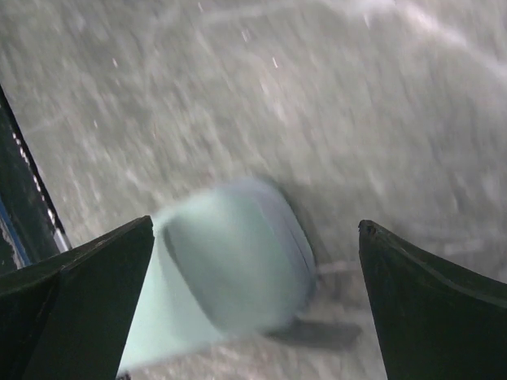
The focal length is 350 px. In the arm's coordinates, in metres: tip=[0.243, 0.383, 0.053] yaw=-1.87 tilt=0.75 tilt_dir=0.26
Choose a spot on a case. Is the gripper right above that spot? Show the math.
Case: at (233, 259)
Spot straight below the gripper: (254, 226)
Error right in the image ≈ -0.006 m
Error up in the image ≈ -0.012 m
Image right, in the arm's axes = (cos(yaw), sin(yaw)) = (cos(-1.87), sin(-1.87)) = (-0.295, -0.956)
Image up, in the arm's axes = (-sin(yaw), cos(yaw)) = (0.956, -0.295)
Move = error right · image right + error up · image up = -0.006 · (-0.295, -0.956) + (-0.012) · (0.956, -0.295) = (-0.010, 0.009) m
Goal = tip + move = (0.243, 0.383) + (-0.010, 0.009) = (0.233, 0.392) m
Distance to move = √((-0.010)² + 0.009²) = 0.013 m
Lined up (within 0.02 m)? 0.013 < 0.02, so yes
